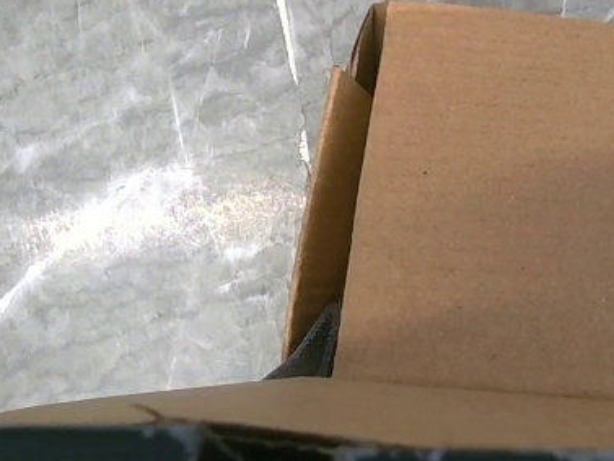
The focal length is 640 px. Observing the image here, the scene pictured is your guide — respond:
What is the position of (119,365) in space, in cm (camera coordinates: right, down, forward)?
(-5.5, 4.0, 19.4)

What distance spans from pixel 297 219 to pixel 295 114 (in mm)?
30

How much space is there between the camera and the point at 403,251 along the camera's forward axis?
5.87 inches

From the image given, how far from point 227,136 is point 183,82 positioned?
0.067 feet

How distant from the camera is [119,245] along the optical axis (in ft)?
0.639

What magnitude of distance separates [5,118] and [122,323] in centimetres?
7.0

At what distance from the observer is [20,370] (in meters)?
0.198

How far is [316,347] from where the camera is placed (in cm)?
11.2

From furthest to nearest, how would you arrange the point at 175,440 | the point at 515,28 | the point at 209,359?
the point at 209,359
the point at 515,28
the point at 175,440

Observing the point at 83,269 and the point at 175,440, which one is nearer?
the point at 175,440

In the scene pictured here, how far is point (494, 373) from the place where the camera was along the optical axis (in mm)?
138

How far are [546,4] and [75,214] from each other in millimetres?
152

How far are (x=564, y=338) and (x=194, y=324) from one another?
0.346 ft

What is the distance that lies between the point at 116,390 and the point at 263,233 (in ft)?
0.208

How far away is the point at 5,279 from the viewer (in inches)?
7.81

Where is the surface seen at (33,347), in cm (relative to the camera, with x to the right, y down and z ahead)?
(-8.0, 3.5, 19.7)

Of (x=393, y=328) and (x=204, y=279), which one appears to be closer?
(x=393, y=328)

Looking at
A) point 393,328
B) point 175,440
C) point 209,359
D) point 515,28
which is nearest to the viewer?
point 175,440

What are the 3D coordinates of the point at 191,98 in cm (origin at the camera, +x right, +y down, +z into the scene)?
(-3.3, -3.9, 19.3)

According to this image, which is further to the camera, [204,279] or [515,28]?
[204,279]

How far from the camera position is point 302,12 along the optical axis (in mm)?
189

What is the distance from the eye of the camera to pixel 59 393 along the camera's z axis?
0.196m

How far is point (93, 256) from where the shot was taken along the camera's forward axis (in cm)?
19.6
